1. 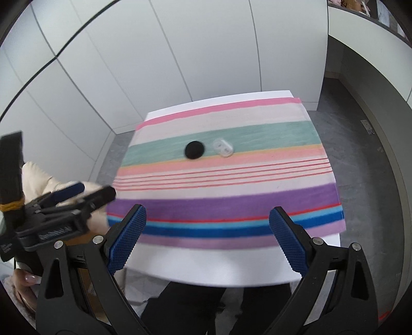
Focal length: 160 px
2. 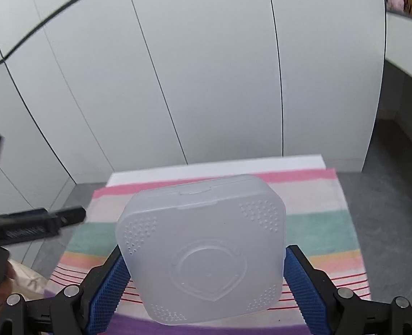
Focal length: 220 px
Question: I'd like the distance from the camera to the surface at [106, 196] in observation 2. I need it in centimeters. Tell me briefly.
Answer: Looks like 51.8cm.

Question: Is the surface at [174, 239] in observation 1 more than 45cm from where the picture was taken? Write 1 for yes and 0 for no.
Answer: 0

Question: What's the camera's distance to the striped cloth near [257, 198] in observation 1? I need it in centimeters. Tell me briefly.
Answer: Roughly 30.7cm from the viewpoint.

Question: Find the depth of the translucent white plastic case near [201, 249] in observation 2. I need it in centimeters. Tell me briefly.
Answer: 10.1cm, roughly.

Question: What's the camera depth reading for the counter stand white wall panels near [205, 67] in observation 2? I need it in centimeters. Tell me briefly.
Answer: 77.1cm.

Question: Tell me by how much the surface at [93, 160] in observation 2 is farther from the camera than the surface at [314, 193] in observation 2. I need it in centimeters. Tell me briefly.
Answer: by 82.2cm

